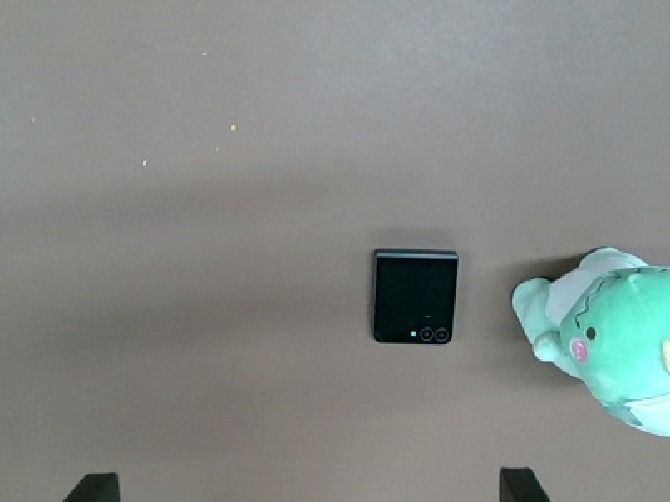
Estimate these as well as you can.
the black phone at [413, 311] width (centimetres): 6.9
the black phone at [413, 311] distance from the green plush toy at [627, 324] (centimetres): 20.2
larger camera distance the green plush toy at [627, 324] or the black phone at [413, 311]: black phone
